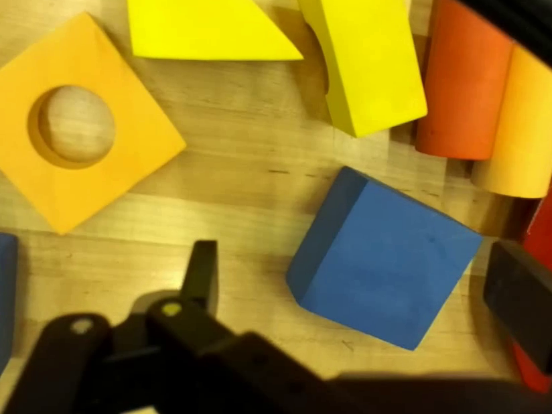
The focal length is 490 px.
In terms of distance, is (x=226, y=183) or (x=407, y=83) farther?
(x=226, y=183)

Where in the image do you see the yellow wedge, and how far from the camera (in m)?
(195, 18), 0.208 m

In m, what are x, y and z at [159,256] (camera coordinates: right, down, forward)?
(-0.065, 0.028, 0.275)

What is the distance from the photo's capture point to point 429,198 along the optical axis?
298mm

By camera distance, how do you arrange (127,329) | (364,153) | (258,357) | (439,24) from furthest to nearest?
(364,153) → (439,24) → (127,329) → (258,357)

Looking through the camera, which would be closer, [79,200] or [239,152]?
[79,200]

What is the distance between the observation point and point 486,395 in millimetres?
91

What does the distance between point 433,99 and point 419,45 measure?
0.036m

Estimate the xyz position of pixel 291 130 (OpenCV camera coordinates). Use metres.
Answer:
(0.008, -0.042, 0.269)

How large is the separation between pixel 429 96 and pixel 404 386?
19.4 centimetres

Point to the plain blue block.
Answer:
(390,266)

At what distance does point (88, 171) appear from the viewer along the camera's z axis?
22.8 centimetres

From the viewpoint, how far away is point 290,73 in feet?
0.852

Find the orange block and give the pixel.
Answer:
(138, 141)

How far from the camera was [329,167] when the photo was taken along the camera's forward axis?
0.917 feet

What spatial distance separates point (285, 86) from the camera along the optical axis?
0.858 feet

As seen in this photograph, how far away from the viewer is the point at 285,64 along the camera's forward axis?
10.17 inches

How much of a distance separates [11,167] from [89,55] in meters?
0.062

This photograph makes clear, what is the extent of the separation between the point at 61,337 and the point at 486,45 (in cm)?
22.4

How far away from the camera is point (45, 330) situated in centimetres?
10.3
